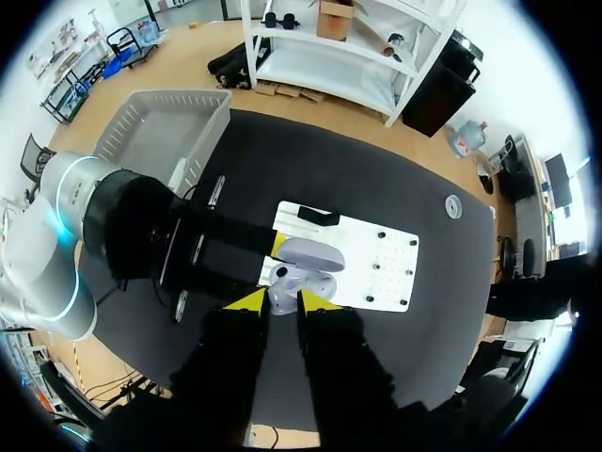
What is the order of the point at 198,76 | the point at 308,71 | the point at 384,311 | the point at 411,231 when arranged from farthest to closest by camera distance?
the point at 198,76, the point at 308,71, the point at 411,231, the point at 384,311

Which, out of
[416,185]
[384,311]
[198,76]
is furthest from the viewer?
[198,76]

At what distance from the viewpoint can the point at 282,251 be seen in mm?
135

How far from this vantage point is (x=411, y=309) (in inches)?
12.79

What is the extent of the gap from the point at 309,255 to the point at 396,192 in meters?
0.341

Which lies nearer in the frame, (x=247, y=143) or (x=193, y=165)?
(x=193, y=165)

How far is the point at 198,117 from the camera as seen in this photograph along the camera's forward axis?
40.1 centimetres

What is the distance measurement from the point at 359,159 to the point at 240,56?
1605 millimetres

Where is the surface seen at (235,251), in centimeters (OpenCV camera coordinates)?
(-9.4, 5.5, 33.5)

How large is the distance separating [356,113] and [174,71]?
75.64 inches

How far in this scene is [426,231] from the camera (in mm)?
367

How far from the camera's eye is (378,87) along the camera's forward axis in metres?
1.251

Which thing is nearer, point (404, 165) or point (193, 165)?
point (193, 165)

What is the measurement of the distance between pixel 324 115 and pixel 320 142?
1110 millimetres

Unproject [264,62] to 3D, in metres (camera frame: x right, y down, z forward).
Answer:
(-0.206, -1.302, 1.257)

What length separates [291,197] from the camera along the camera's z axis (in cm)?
36.5

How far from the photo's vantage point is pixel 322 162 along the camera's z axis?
15.24 inches

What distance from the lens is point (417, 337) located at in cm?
31.0

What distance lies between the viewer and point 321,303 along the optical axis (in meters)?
0.098

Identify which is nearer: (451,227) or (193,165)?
(193,165)

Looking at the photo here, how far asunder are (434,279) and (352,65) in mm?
1792

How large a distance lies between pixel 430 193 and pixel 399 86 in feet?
4.610

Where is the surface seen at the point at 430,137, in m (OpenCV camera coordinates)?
(1.265, -0.739, 1.350)
